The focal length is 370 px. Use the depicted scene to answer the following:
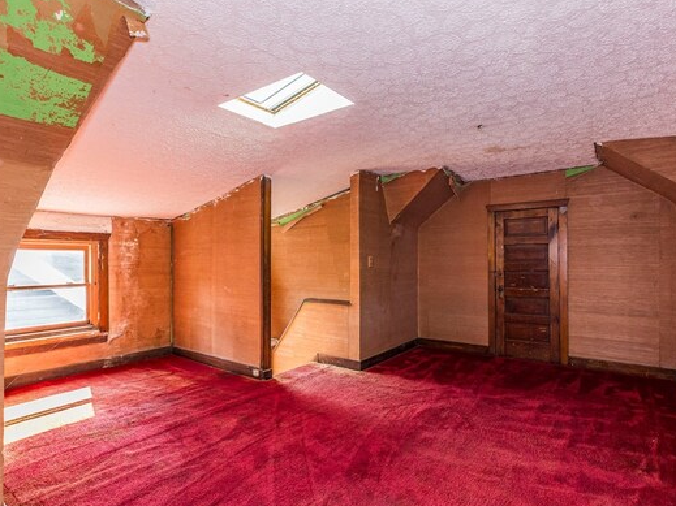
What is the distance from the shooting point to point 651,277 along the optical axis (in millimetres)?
3853

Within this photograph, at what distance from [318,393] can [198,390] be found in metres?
1.18

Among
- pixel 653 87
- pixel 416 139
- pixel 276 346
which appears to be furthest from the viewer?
pixel 276 346

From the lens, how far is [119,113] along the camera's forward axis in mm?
2438

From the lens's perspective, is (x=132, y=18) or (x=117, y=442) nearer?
(x=132, y=18)

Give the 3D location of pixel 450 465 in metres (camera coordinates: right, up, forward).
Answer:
(0.70, -1.32, 2.24)

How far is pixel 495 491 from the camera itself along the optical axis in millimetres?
1964

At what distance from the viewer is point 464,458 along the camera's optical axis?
231cm

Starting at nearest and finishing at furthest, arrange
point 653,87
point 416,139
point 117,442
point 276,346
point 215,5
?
1. point 215,5
2. point 653,87
3. point 117,442
4. point 416,139
5. point 276,346

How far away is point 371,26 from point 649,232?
4015 mm

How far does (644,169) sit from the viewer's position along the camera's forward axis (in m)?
3.27

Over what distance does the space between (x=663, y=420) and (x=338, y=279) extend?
3.73 metres

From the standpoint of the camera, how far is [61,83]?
1704 mm

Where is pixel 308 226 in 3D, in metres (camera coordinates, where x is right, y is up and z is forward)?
(-0.44, 0.39, 5.64)

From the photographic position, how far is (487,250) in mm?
4860

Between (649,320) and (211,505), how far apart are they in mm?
4518

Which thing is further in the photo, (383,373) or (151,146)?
(383,373)

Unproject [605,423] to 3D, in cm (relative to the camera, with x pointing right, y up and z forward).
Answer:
(207, -132, 273)

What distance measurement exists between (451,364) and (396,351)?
0.77 m

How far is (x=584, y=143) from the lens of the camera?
3383 mm

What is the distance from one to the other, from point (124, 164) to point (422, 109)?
8.02 feet

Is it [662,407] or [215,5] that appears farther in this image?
[662,407]

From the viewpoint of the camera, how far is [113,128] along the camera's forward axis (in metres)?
2.60
